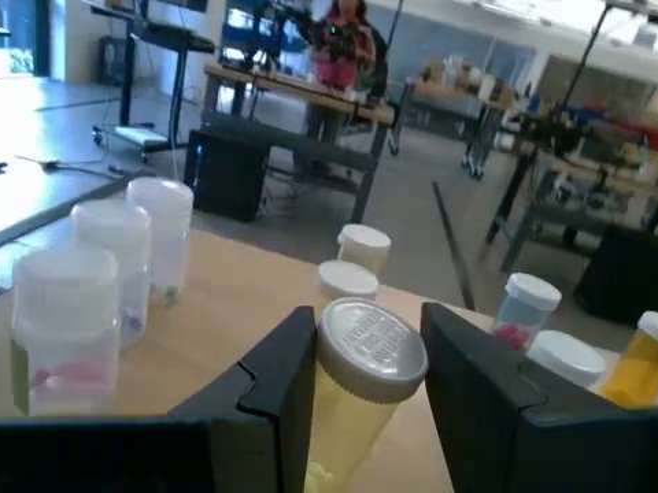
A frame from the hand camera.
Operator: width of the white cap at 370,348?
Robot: Somewhere near 25 millimetres.
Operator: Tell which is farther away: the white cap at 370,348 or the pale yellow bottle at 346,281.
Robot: It would be the pale yellow bottle.
